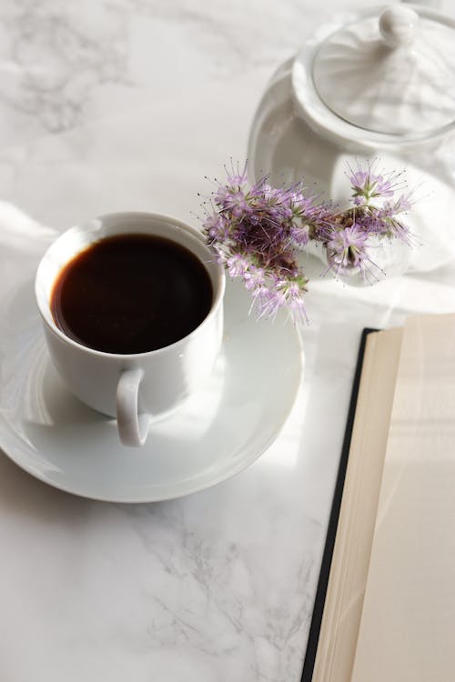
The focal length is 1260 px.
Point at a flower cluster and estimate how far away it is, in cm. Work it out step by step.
Pixel: (292, 225)
Edge pixels: (212, 245), (410, 205)
Size in the image = √((410 - 212)² + (245 - 205)²) = 202 px
True size ≈ 8.9 cm
Distance from the camera = focal length × true size / size in the image = 1260 × 8.9 / 202 = 55.5 cm
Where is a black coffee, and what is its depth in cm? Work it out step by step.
Pixel: (131, 295)
Edge pixels: (51, 304), (211, 284)
Size in the image = √((211 - 51)² + (304 - 284)²) = 161 px
True size ≈ 7.5 cm
Distance from the camera = focal length × true size / size in the image = 1260 × 7.5 / 161 = 58.7 cm
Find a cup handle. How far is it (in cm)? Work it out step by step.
Pixel: (129, 409)
Edge pixels: (127, 369), (134, 446)
Size in the image = √((134 - 127)² + (446 - 369)²) = 77 px
True size ≈ 3.4 cm
Distance from the camera = focal length × true size / size in the image = 1260 × 3.4 / 77 = 55.6 cm
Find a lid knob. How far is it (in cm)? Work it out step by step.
Pixel: (399, 25)
Edge pixels: (392, 47), (404, 7)
Size in the image = √((404 - 392)² + (47 - 7)²) = 42 px
True size ≈ 1.9 cm
Distance from the camera = focal length × true size / size in the image = 1260 × 1.9 / 42 = 57.0 cm
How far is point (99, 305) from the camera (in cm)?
58.5
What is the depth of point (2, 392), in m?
0.61
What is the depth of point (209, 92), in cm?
76.6
